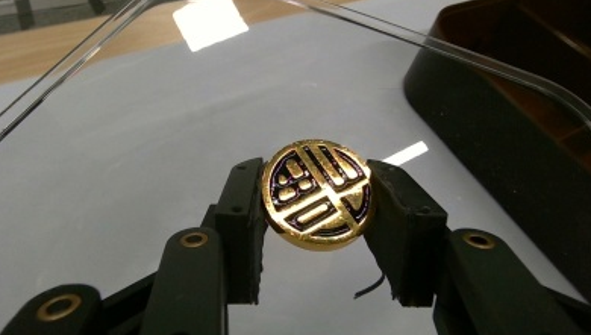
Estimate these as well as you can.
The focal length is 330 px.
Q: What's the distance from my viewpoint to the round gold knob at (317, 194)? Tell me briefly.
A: 94 mm.
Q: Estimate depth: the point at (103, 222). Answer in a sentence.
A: The point at (103, 222) sits about 193 mm away.
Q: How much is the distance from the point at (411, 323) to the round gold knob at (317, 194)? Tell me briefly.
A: Estimated: 140 mm.
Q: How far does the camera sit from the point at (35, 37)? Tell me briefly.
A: Close to 285 mm.
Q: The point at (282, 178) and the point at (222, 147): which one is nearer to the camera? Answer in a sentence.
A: The point at (282, 178) sits closer.
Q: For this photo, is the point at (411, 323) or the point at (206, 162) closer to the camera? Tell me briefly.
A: Going with the point at (411, 323).
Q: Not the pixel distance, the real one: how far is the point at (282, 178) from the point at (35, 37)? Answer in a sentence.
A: I get 318 mm.
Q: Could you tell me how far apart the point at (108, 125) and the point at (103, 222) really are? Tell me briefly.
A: 74 mm
